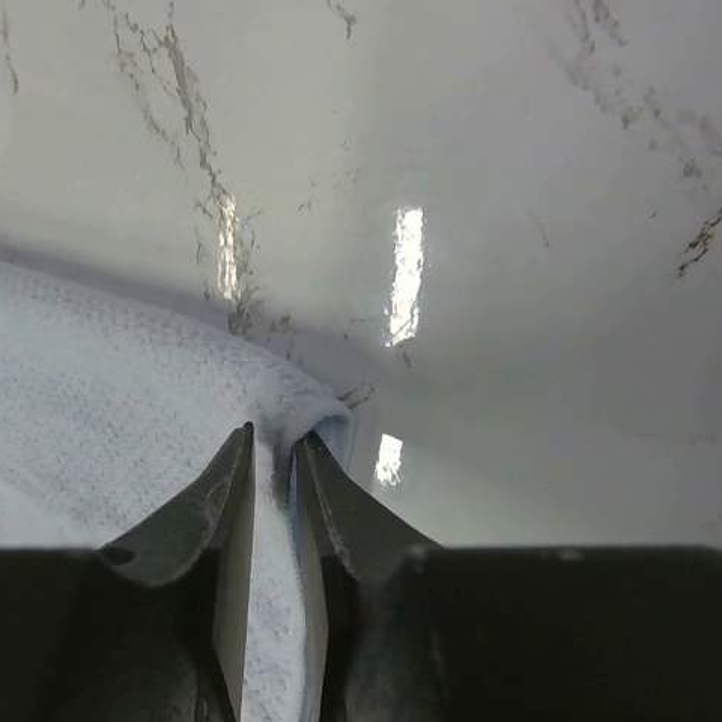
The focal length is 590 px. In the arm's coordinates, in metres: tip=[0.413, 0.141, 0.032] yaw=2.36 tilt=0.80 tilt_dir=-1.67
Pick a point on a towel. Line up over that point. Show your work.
Towel: pixel (60, 408)
Where the gripper would land: (292, 433)
Offset right in the image ≈ -0.108 m
Offset up in the image ≈ -0.017 m, after correcting for the viewing angle (in raw pixels, the point is above the landing spot)
Image right, in the arm's axes = (cos(yaw), sin(yaw)) = (cos(2.36), sin(2.36)) = (-0.710, 0.704)
Image up, in the arm's axes = (-sin(yaw), cos(yaw)) = (-0.704, -0.710)
Move = offset right × image right + offset up × image up = -0.108 × (-0.710, 0.704) + (-0.017) × (-0.704, -0.710) = (0.089, -0.064) m
Goal = tip + move = (0.413, 0.141) + (0.089, -0.064) = (0.502, 0.077) m
Distance to move = √(0.089² + (-0.064)²) = 0.110 m
Lined up before the move (within 0.02 m)? 0.110 ≥ 0.02, so no
